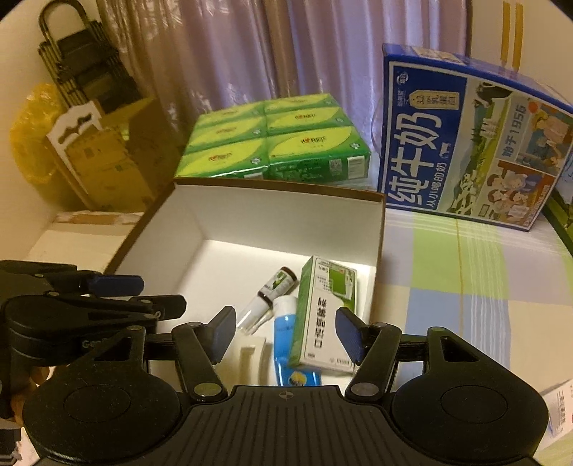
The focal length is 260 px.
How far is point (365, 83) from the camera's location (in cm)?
104.2

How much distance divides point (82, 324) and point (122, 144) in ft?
2.928

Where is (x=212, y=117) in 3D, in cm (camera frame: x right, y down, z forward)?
(-13.9, -24.6, 45.1)

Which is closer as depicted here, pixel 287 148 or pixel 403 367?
pixel 403 367

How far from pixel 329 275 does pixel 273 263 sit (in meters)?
0.096

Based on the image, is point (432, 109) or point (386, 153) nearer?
point (432, 109)

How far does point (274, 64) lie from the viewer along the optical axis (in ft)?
3.423

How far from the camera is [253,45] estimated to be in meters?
1.014

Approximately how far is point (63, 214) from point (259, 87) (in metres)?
1.240

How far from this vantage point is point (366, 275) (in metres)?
0.314

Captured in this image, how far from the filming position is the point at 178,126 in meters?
1.463

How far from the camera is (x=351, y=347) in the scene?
0.340 feet

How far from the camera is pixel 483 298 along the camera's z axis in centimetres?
26.6

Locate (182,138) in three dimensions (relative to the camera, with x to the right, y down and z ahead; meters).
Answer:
(-0.659, -0.691, 1.512)

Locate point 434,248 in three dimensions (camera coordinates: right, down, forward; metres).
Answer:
(0.200, 0.001, 0.325)

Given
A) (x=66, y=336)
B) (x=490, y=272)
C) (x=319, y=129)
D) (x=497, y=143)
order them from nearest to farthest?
(x=66, y=336), (x=497, y=143), (x=490, y=272), (x=319, y=129)

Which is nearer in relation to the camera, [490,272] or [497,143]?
[497,143]

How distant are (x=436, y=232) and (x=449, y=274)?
7.1cm

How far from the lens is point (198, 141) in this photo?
15.39 inches

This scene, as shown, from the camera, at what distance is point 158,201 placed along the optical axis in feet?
0.932

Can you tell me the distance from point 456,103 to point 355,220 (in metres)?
0.183

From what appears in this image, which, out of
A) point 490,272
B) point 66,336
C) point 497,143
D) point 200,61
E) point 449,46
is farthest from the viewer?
point 200,61

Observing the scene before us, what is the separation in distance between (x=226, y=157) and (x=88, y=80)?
1.462 metres
